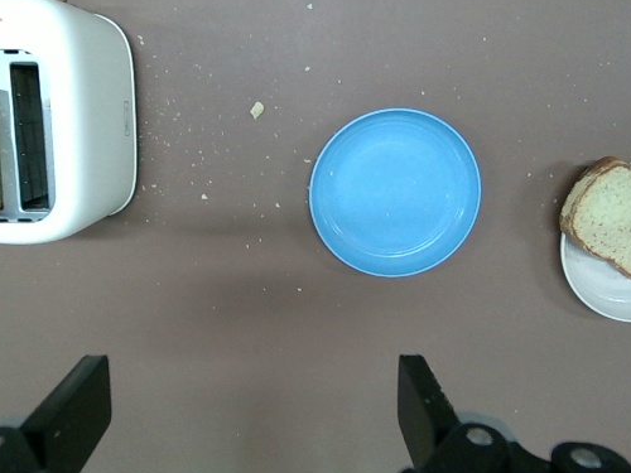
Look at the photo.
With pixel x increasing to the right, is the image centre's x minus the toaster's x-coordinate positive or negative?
positive
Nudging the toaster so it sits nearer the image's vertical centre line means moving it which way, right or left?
right
